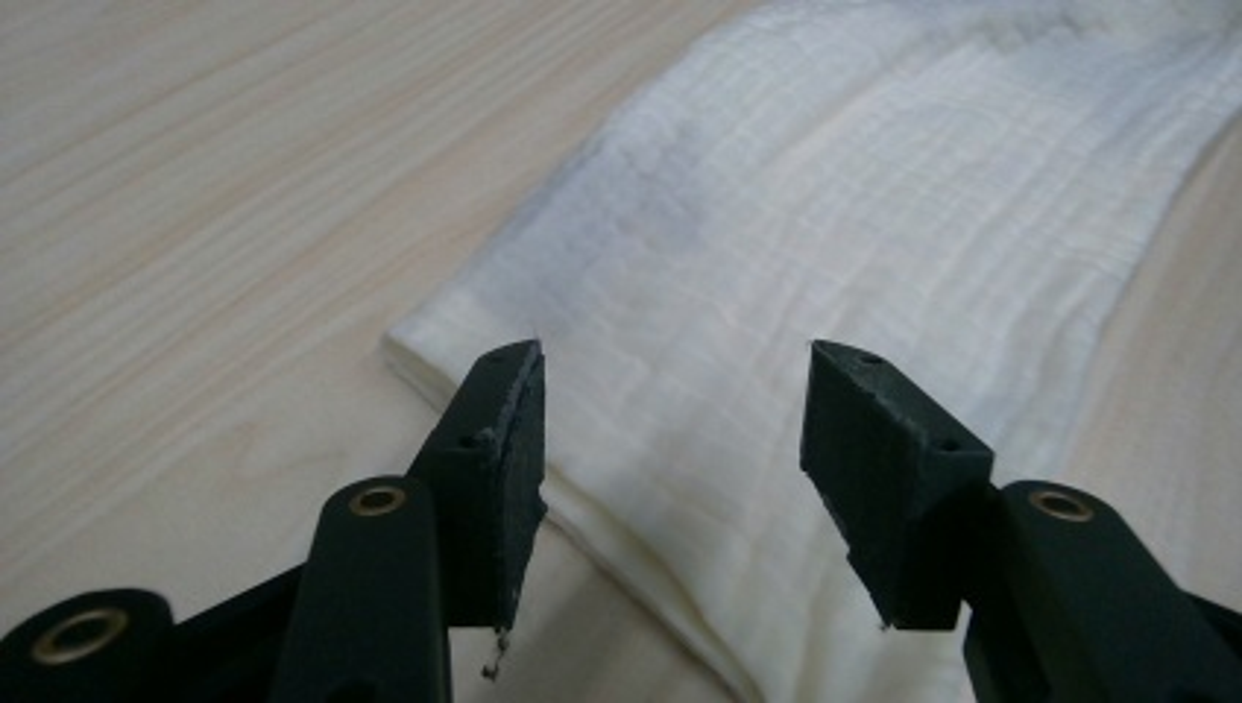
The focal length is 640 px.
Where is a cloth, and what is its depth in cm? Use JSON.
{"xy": [886, 183], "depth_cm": 18.8}
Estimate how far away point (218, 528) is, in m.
0.14
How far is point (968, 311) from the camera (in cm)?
16.9
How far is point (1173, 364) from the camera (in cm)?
16.4
